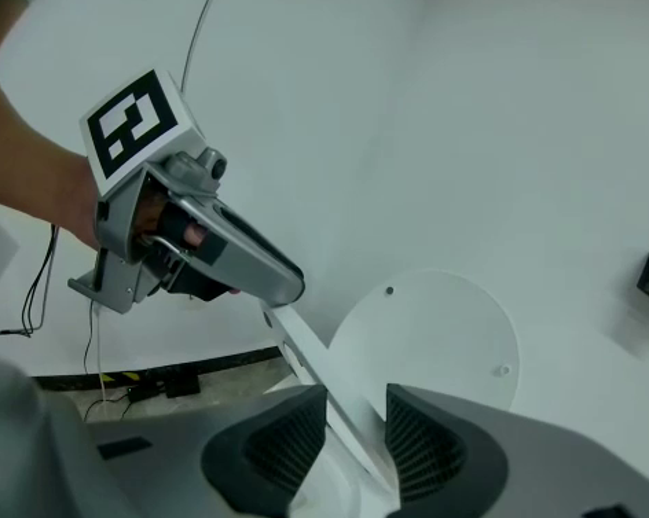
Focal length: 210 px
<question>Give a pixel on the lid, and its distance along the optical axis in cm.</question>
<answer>x=432, y=337, 32.5 cm</answer>
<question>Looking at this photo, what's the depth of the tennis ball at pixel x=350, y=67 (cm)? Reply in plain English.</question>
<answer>No tennis ball in view, so I can't say.</answer>
